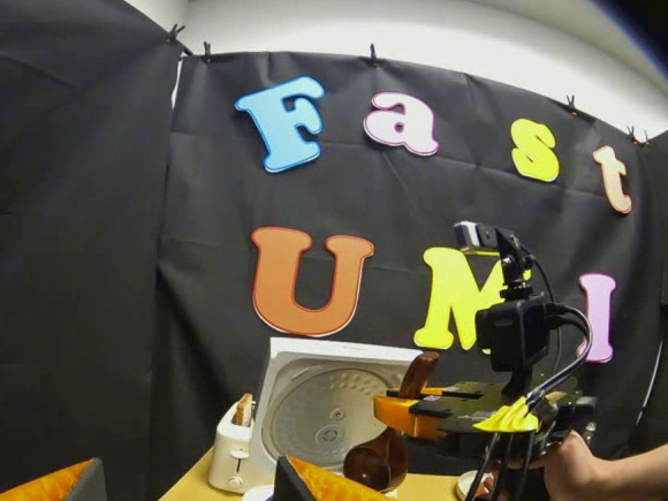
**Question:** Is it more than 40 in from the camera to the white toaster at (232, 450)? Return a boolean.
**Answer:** False

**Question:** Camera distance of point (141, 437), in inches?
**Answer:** Around 29 in.

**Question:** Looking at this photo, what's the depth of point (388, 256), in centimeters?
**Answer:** Around 96 cm.

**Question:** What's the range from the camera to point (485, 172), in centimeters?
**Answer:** Around 100 cm.

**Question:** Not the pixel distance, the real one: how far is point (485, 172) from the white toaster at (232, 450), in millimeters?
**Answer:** Around 1015 mm.

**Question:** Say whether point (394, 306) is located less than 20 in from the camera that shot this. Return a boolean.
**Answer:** False

